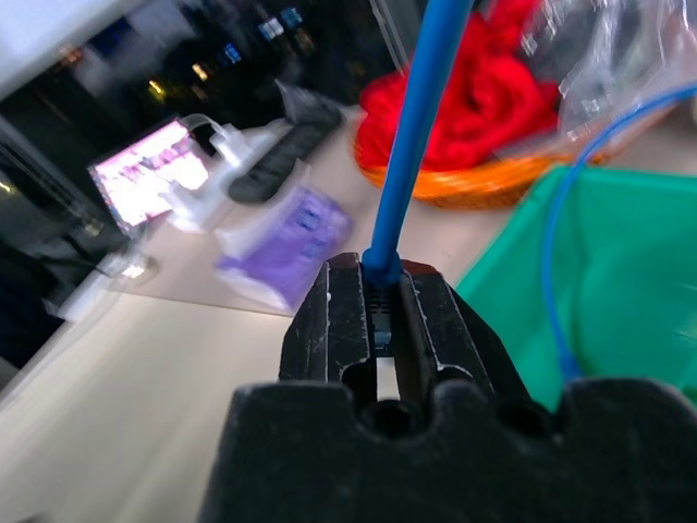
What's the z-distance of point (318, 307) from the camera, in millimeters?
78 millimeters
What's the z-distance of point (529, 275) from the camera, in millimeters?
253 millimeters
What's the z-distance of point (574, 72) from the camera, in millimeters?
290 millimeters
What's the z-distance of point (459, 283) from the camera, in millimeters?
232 millimeters
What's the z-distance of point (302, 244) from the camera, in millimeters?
423 millimeters
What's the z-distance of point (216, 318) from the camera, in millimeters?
471 millimeters
